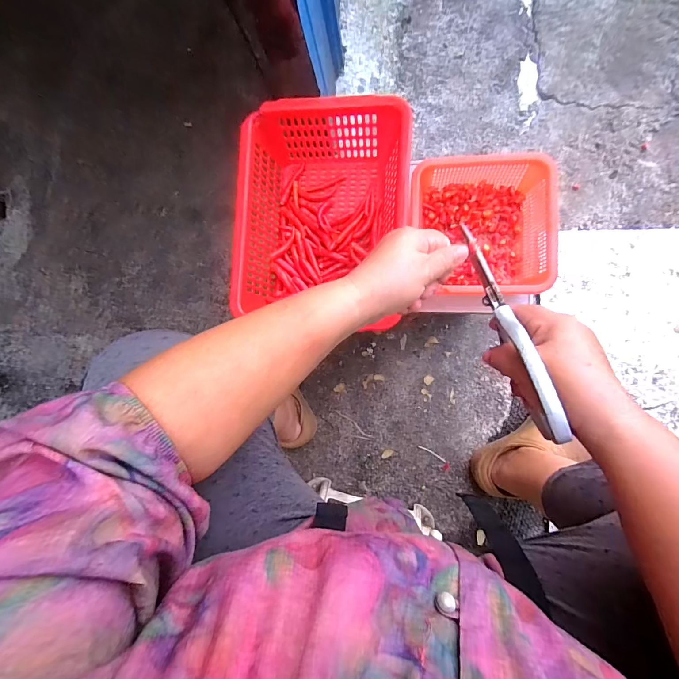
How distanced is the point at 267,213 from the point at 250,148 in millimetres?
82

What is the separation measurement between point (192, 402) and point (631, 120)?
0.963m

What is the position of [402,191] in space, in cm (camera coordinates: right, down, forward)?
(7.7, -18.1, 43.2)

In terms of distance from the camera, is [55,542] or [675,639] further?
[675,639]

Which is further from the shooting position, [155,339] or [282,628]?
[155,339]

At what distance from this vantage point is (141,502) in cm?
19.1

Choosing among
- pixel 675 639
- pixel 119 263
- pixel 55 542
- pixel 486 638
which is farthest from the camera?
pixel 119 263

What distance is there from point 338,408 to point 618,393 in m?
0.542

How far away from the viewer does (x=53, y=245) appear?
0.817 meters

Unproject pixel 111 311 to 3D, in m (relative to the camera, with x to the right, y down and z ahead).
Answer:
(-0.519, -0.063, 0.801)

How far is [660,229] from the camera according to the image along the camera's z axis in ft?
2.235

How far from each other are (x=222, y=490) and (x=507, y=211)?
19.41 inches

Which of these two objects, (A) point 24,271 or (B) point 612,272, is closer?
(B) point 612,272

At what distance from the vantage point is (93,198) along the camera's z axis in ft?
2.690

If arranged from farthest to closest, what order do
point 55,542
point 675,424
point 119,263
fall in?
point 119,263 > point 675,424 > point 55,542

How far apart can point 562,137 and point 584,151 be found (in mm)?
51

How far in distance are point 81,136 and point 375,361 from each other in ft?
2.880

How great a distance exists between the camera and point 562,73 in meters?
0.724

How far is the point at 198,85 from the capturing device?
818mm

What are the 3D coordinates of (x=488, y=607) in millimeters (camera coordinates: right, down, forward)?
(85, 154, 202)

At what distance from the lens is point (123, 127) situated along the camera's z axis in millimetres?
839

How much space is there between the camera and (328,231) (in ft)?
1.705

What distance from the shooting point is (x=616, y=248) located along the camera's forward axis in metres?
0.682
